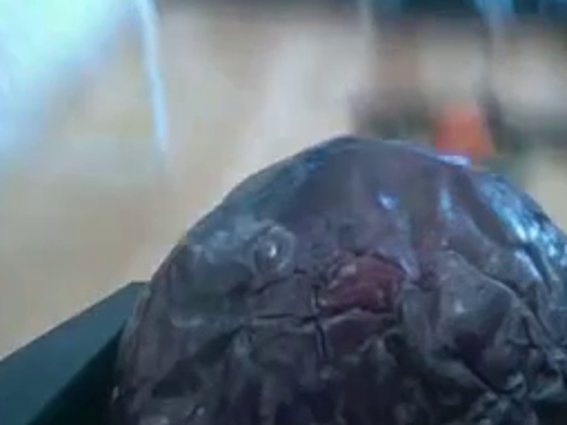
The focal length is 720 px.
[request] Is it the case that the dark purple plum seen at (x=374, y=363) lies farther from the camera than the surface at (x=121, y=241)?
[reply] No.
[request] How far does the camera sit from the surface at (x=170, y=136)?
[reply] Approx. 18.1 inches.
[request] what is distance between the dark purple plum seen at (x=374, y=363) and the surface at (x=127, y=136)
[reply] Approx. 16.3 inches.
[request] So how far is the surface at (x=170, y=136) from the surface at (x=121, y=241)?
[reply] Approx. 4.0 inches.
